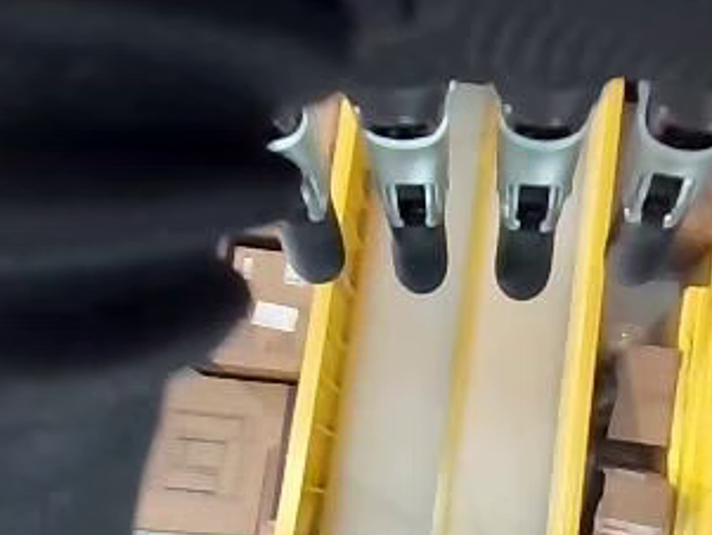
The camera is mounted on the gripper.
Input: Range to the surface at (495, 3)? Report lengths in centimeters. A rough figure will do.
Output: 7cm.
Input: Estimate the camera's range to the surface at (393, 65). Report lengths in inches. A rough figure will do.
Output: 3in.
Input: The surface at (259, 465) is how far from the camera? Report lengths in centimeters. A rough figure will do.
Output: 216cm.
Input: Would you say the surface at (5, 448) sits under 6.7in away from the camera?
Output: Yes.
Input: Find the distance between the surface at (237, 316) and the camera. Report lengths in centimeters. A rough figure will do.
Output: 8cm.
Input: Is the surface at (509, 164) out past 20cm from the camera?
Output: No.
